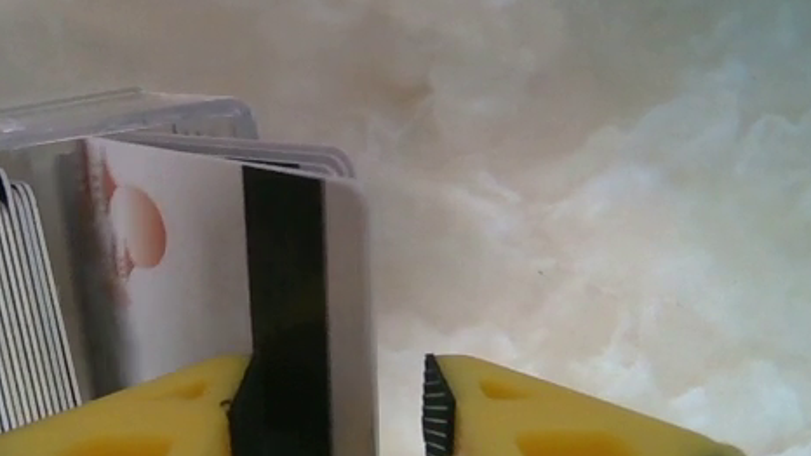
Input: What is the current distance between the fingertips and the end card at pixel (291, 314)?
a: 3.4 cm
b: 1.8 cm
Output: b
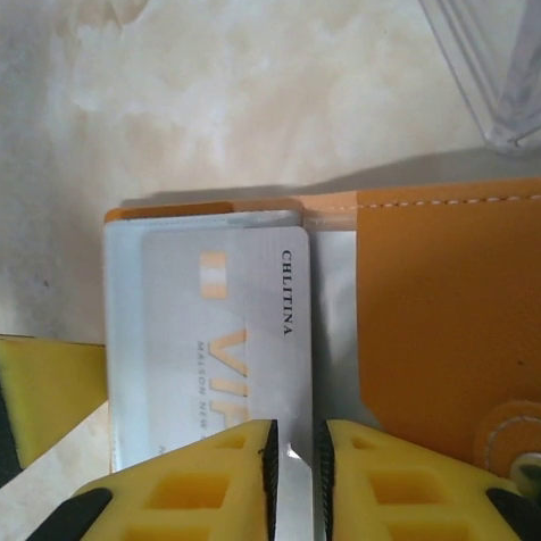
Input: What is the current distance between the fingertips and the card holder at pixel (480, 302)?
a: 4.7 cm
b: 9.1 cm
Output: a
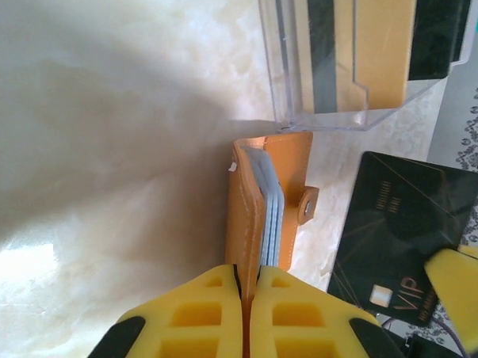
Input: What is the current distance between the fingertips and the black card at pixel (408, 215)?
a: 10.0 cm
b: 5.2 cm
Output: a
